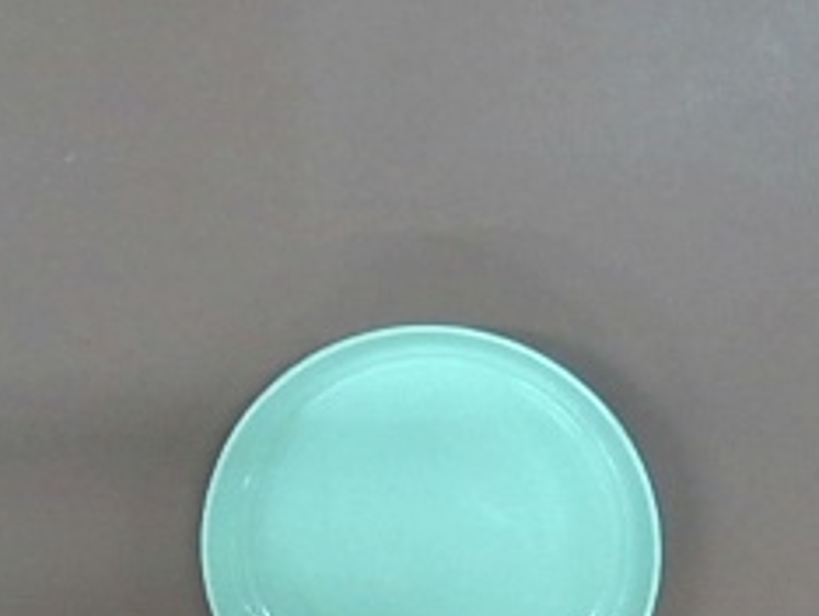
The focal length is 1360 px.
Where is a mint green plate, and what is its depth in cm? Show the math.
Pixel: (428, 526)
Opposite edges: (204, 547), (659, 547)
Apparent span = 659 − 204 = 455 px
Real span ≈ 19.6 cm
Distance from the camera = focal length × real span / apparent span = 1360 × 19.6 / 455 = 58.6 cm
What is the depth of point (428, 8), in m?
0.568
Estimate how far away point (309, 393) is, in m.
0.584
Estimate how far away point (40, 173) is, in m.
0.586
